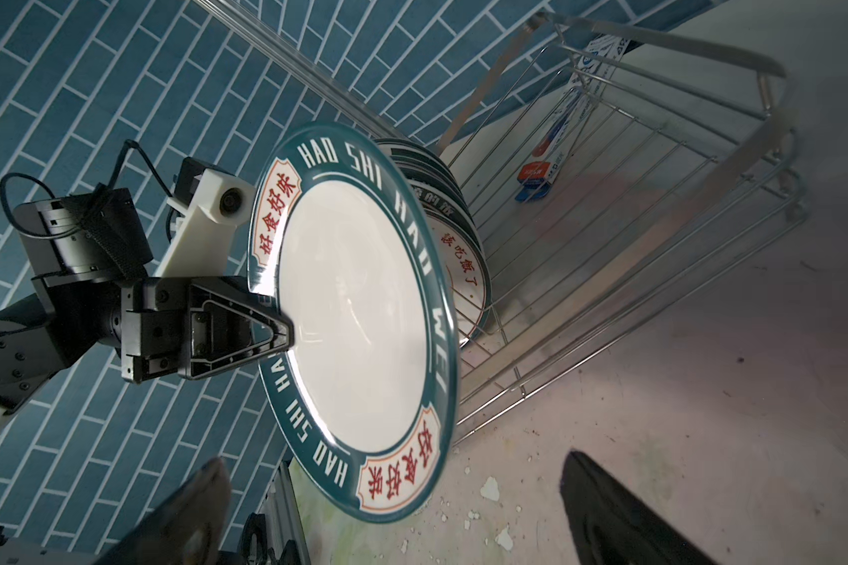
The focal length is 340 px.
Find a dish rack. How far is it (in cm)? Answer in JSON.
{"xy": [712, 125], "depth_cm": 27.0}
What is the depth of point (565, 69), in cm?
46.2
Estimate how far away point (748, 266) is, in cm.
21.4
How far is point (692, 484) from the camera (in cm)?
19.3
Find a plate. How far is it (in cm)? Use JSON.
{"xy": [341, 261], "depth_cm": 16.7}
